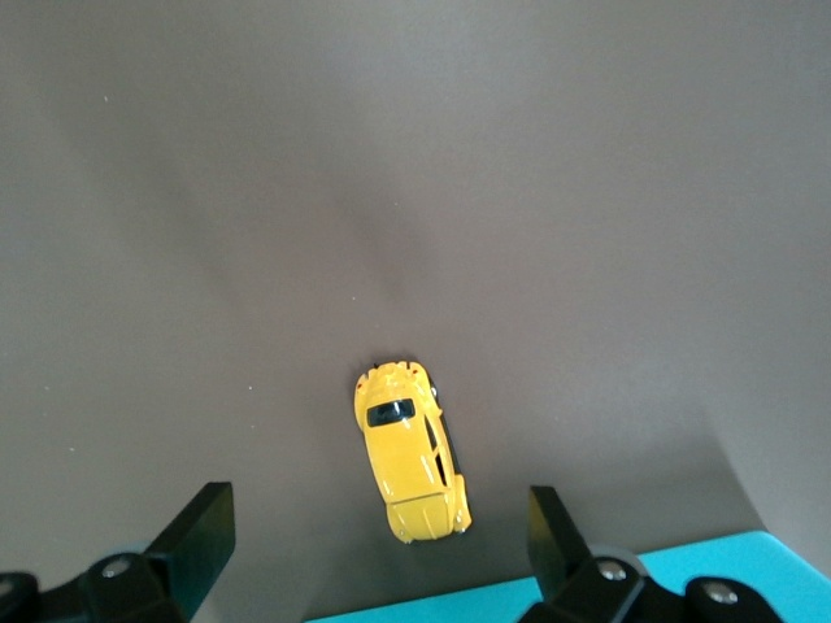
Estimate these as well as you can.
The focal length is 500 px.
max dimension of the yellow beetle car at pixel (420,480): 10.1 centimeters
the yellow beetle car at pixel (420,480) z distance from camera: 26.9 centimeters
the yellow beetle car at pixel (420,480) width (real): 4.5 centimeters
